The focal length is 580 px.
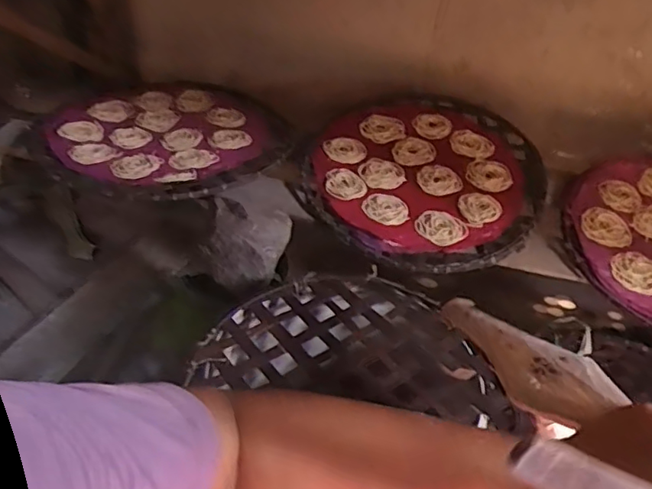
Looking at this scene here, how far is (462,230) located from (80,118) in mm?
662

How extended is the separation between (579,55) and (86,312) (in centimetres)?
108.8

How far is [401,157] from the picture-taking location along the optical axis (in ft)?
3.305

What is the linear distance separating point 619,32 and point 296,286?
809 millimetres

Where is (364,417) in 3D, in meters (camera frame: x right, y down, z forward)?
(0.025, 0.114, 0.383)

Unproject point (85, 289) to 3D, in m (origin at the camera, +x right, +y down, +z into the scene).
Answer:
(-0.495, 0.094, 1.199)

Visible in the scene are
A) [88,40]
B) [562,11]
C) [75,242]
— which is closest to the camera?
[562,11]

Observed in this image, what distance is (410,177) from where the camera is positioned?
3.237ft

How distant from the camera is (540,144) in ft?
4.153

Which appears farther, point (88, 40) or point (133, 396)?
point (88, 40)

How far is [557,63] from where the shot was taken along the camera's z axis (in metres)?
1.146

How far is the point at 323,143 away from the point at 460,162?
240mm

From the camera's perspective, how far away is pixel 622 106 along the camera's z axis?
1.177m

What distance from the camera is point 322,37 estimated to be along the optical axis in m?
1.426

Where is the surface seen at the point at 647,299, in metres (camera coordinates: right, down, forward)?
(0.453, 0.078, 0.821)

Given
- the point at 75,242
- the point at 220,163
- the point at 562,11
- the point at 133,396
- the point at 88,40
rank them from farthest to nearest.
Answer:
1. the point at 75,242
2. the point at 88,40
3. the point at 562,11
4. the point at 220,163
5. the point at 133,396

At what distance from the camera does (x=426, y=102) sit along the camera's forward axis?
1123 mm

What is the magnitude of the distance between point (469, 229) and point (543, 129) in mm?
477

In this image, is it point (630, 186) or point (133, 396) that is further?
point (630, 186)

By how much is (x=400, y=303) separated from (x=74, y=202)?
3.316 feet

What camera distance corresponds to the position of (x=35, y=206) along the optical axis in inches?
62.58

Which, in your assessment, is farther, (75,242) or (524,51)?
(75,242)

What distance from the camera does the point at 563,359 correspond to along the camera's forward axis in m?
0.447
